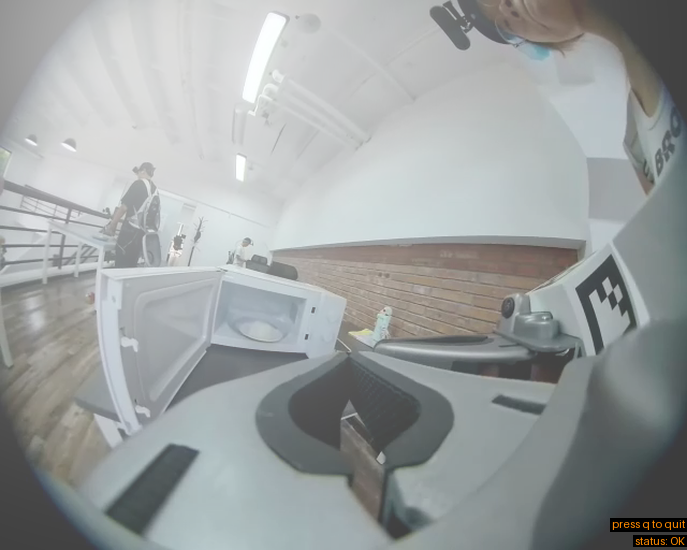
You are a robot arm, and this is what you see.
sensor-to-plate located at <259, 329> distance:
0.51 m
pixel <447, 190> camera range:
0.78 m
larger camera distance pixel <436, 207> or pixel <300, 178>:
pixel <300, 178>
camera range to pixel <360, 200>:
1.44 m
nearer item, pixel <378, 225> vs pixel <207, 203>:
pixel <378, 225>
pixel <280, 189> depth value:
4.02 m
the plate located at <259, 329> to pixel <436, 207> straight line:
1.04 m
